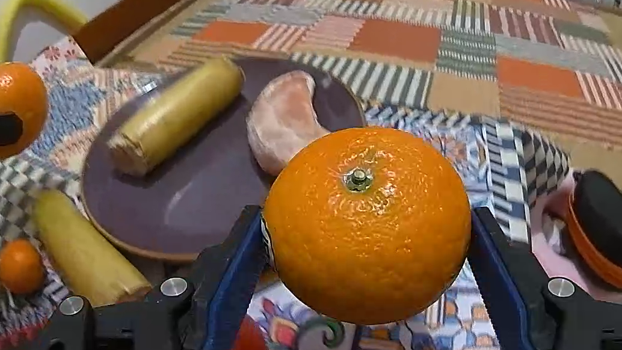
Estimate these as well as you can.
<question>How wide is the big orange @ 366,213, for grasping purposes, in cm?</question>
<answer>5.6</answer>
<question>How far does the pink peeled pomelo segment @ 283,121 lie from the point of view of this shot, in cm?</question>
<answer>22.2</answer>
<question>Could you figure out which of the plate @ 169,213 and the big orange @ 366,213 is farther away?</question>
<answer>plate</answer>
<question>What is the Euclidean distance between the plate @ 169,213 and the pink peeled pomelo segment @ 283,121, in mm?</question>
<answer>89</answer>
